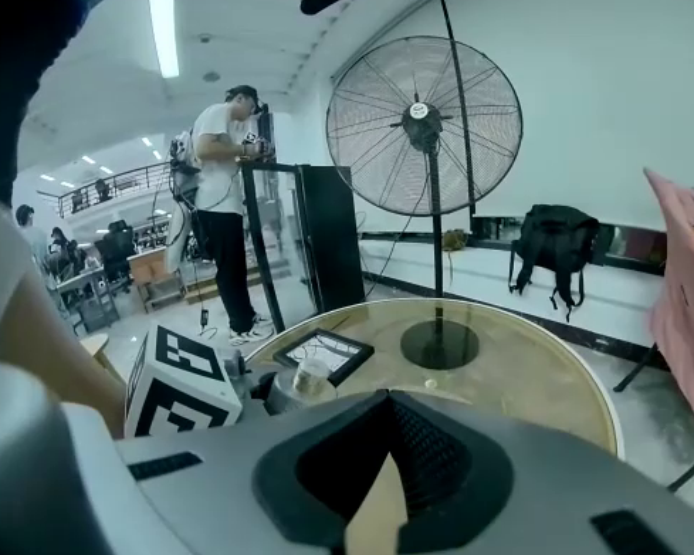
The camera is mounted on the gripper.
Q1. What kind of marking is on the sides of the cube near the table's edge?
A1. Black and white square marker patterns

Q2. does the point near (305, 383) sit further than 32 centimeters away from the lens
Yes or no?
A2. no

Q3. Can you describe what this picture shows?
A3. A gripper's view of a round glass table in a bright indoor workspace, with a large fan behind it, a backpack by the wall and a person in a cap standing nearby.

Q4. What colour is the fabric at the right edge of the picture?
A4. Pink

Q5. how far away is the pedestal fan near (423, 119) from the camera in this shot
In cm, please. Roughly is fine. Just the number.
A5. 68

